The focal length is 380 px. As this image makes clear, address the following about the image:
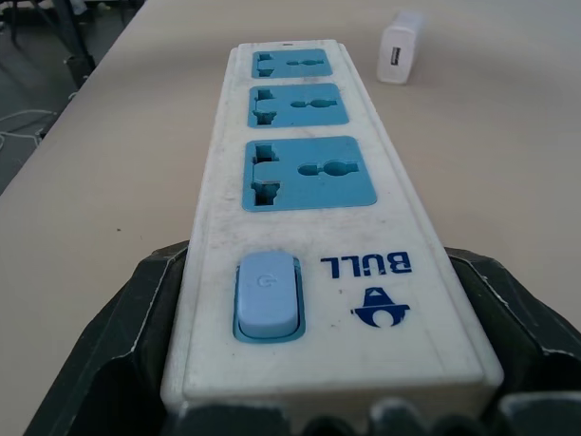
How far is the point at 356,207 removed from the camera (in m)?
0.086

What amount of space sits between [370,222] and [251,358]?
39 millimetres

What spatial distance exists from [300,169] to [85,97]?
0.710ft

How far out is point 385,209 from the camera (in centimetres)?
8.5

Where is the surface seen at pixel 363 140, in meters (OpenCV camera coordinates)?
(0.021, -0.023, 0.110)

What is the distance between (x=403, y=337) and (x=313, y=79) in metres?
0.107

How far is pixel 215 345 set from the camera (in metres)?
0.062

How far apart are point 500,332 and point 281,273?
0.039 metres

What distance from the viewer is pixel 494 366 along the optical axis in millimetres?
61

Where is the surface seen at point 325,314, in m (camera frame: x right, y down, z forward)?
(0.006, 0.017, 0.066)

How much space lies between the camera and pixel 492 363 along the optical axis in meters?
0.062

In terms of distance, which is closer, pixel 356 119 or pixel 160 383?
pixel 160 383

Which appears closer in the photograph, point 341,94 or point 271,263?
point 271,263

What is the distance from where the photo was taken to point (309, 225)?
81 millimetres

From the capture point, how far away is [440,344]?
0.205 ft

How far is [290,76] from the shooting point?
14.3 centimetres

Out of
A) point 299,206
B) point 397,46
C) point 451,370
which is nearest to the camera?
point 451,370

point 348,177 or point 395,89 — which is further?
point 395,89

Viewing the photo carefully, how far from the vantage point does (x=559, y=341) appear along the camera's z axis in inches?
2.33

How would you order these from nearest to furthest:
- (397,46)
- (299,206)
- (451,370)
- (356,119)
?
(451,370)
(299,206)
(356,119)
(397,46)

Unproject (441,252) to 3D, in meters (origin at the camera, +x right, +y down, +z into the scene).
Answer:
(0.030, 0.007, 0.075)

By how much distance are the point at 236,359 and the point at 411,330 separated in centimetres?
3.0
